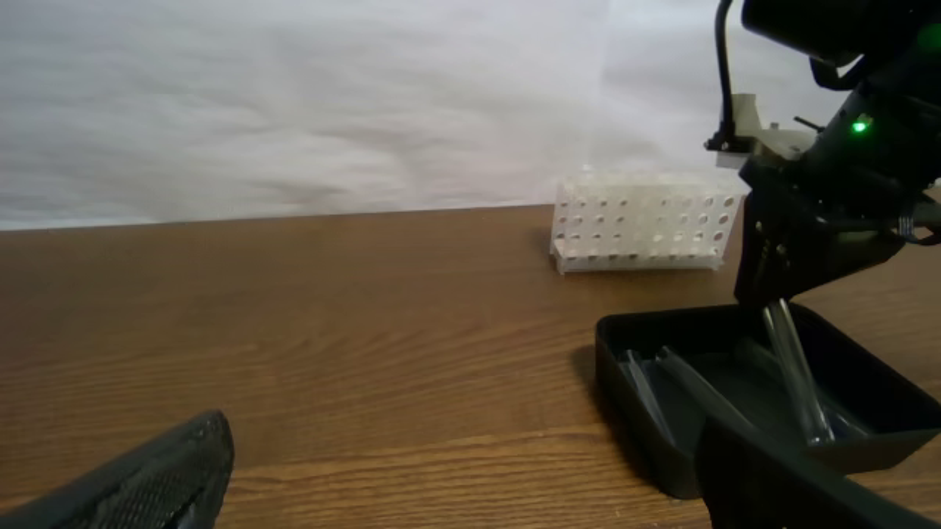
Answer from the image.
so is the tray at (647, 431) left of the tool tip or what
Nope.

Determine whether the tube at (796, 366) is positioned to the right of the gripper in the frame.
Yep.

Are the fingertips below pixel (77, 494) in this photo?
Nope.

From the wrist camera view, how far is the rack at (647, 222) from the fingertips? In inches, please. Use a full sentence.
The separation between the fingertips and the rack at (647, 222) measures 17.2 inches.

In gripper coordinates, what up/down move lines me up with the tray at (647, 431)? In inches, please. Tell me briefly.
The gripper should go 5.5 inches down.

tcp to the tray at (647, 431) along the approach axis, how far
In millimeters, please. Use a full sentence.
Projected onto the approach axis, the distance from the fingertips to the tray at (647, 431) comes to 142 millimeters.

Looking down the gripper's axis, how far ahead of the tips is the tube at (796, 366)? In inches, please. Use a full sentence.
The forward offset of the tube at (796, 366) from the gripper's fingertips along the gripper's pointing direction is 7.4 inches.

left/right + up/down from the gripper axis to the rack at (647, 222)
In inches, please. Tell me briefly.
The gripper should go 7.0 inches right and 4.0 inches down.

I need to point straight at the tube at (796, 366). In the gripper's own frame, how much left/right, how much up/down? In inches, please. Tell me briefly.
Move the gripper 8.6 inches right and 5.0 inches down.

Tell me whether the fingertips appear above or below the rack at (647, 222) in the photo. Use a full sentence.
The fingertips appear below the rack at (647, 222) in the photo.

